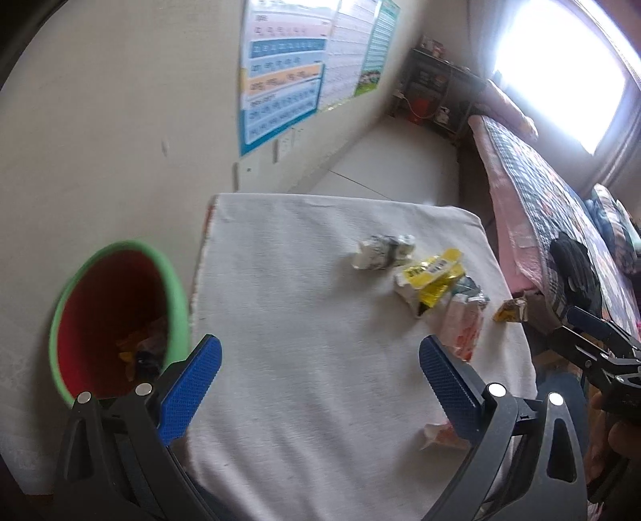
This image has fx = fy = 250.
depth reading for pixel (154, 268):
9.8in
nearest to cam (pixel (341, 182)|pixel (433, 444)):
pixel (433, 444)
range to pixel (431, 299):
11.8in
